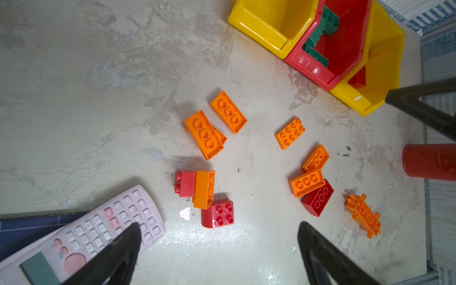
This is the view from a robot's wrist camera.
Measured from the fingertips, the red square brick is 16.0 centimetres away.
